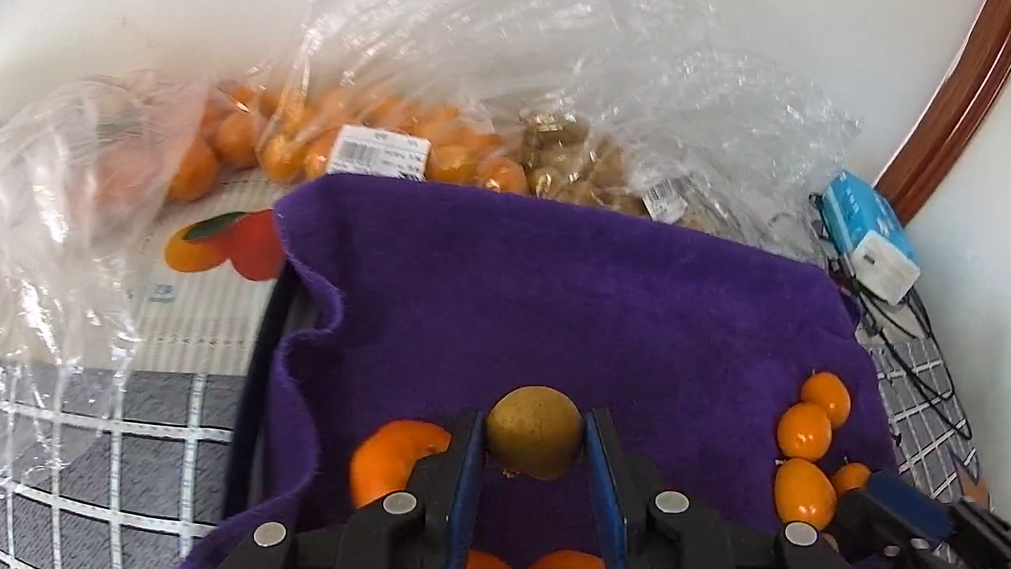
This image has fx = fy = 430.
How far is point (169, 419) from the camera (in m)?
0.126
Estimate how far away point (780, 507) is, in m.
0.171
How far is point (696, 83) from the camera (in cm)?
26.1
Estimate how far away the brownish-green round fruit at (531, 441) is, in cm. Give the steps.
Physical size ≈ 2.4 cm
Endpoints: (523, 473), (546, 387)
Apparent size = √((546 − 523)² + (473 − 387)²) = 89 px
Depth = focal length × physical size ÷ apparent size = 430 × 2.4 ÷ 89 = 11.6 cm
